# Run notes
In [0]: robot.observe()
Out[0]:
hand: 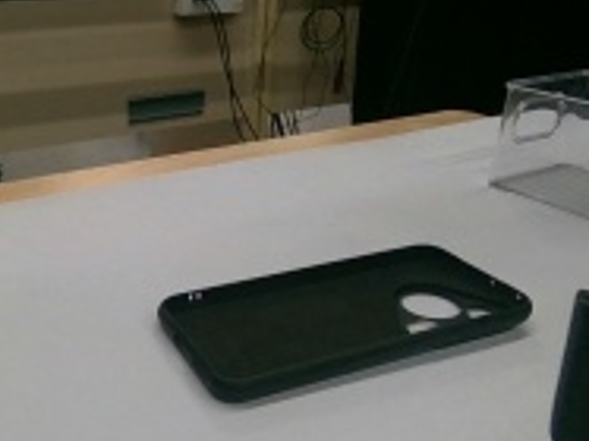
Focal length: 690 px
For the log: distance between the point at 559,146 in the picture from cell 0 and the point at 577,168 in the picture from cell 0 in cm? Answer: 1.9 centimetres.
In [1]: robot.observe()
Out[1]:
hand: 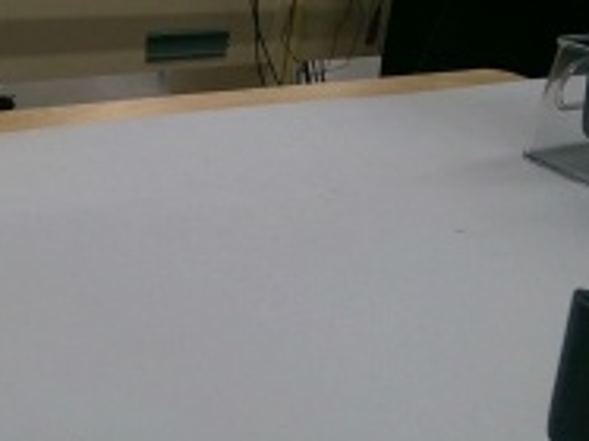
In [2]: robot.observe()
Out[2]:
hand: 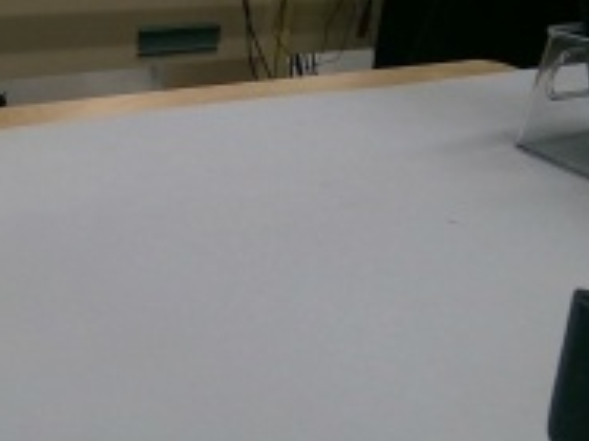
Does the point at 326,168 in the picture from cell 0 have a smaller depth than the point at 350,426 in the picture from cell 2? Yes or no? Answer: No.
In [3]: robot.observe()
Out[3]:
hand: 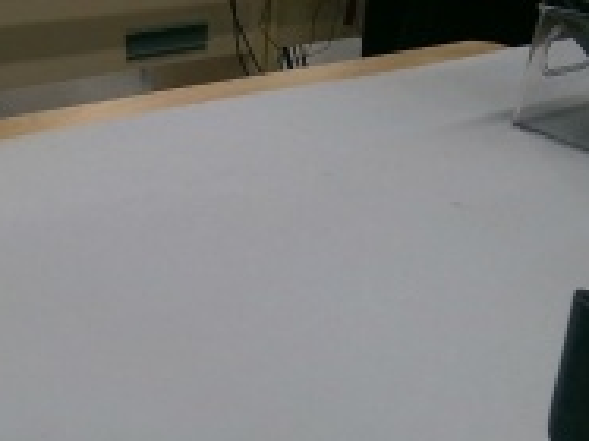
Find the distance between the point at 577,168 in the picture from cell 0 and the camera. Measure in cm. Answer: 49.0 centimetres.
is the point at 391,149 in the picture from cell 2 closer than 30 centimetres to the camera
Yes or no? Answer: No.
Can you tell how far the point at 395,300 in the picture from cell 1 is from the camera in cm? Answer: 29.7 centimetres.
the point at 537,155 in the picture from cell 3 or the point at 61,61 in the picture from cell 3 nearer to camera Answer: The point at 537,155 in the picture from cell 3.
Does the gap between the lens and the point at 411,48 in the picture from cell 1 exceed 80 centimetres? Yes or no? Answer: Yes.
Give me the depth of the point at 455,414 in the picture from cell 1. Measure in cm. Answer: 23.8 centimetres.
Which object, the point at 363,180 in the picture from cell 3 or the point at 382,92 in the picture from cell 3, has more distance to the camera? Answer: The point at 382,92 in the picture from cell 3.
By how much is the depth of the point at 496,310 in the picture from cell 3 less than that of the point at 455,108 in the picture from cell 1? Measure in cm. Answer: 27.2 centimetres.
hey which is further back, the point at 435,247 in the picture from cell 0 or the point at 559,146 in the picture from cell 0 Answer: The point at 559,146 in the picture from cell 0.
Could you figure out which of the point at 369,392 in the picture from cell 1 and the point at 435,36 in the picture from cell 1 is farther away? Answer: The point at 435,36 in the picture from cell 1.
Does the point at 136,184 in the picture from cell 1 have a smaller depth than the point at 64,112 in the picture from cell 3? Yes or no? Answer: Yes.
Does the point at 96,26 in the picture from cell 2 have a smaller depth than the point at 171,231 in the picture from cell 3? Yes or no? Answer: No.
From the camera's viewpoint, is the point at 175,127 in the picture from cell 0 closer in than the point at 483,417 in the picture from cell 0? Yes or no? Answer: No.
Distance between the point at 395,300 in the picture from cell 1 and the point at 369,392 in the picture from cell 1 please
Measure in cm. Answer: 6.3 centimetres.
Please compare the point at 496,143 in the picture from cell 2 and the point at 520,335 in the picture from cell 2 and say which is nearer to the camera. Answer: The point at 520,335 in the picture from cell 2.
